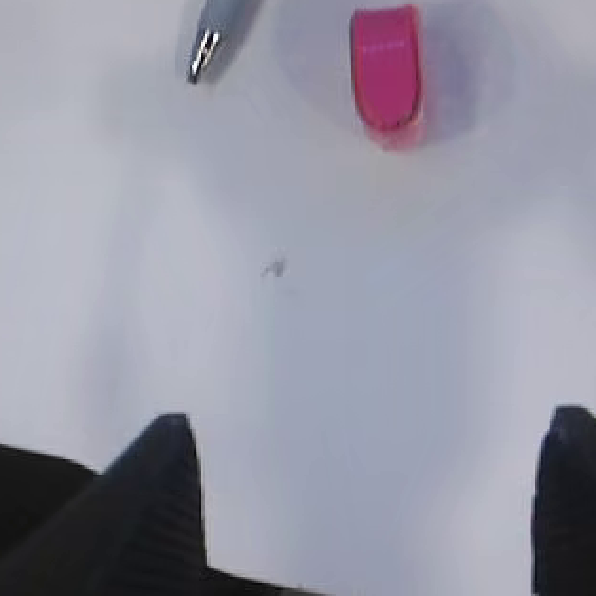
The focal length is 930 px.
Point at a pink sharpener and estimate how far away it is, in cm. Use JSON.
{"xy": [386, 38], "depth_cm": 25.5}
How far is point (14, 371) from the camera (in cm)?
30.5
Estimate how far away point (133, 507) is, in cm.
9.1
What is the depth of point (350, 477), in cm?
29.4
